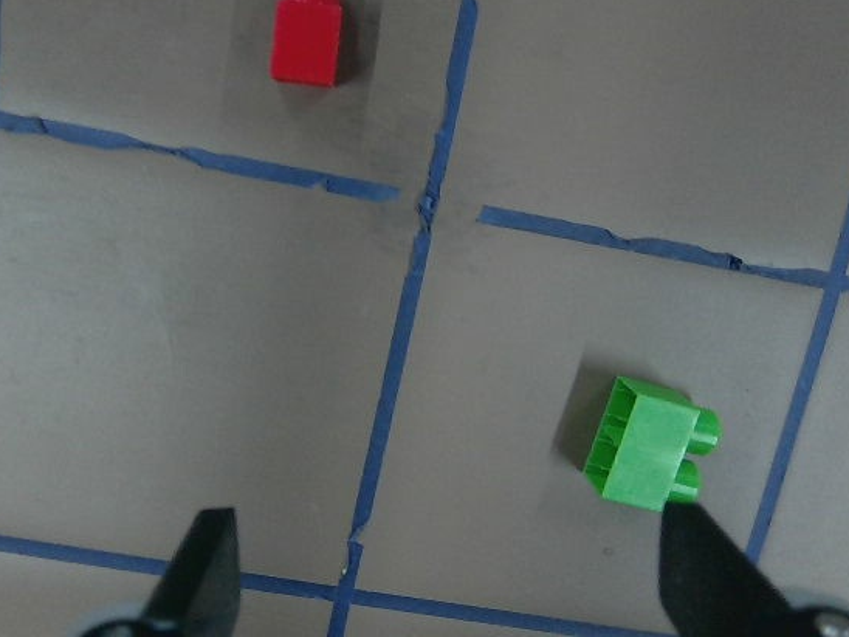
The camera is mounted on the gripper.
Determine how far the end effector tips are from the red block.
Answer:
26.0 centimetres.
